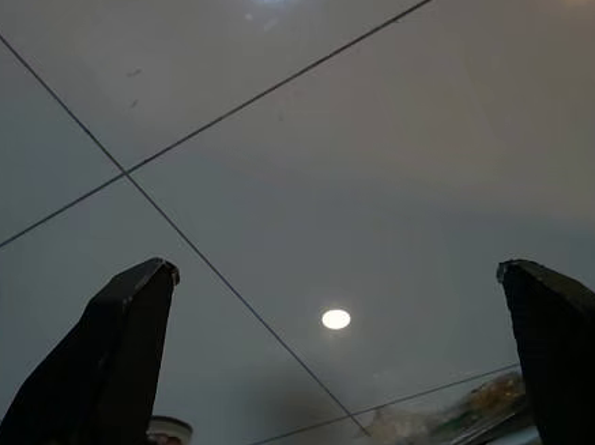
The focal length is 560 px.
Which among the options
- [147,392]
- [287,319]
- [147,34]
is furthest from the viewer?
[287,319]

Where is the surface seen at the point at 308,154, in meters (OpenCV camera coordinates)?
(0.013, -0.078, 0.635)

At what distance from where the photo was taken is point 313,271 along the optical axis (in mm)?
740

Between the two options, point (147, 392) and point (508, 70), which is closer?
point (147, 392)

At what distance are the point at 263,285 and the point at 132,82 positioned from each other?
315 millimetres

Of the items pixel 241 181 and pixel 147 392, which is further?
pixel 241 181

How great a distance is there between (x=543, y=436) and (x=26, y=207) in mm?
694

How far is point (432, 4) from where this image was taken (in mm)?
543

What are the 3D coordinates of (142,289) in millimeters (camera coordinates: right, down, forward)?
(-25, 11, 91)

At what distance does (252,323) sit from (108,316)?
726 millimetres

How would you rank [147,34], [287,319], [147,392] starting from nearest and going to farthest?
[147,392] < [147,34] < [287,319]

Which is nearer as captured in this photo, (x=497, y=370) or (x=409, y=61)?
(x=409, y=61)

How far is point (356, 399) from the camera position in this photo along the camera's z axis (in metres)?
0.887

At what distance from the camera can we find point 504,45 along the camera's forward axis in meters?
0.566

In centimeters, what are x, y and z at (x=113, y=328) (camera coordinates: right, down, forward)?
(-2.7, 1.5, 8.1)

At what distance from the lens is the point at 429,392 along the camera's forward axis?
880 mm

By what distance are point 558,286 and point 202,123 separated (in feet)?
1.814

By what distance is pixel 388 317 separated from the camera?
791 millimetres

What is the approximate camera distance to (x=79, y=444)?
0.067m

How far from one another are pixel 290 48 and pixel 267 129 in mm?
95

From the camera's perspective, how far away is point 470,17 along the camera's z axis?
1.804ft

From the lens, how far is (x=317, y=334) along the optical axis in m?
0.808

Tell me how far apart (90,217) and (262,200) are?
21.5 centimetres
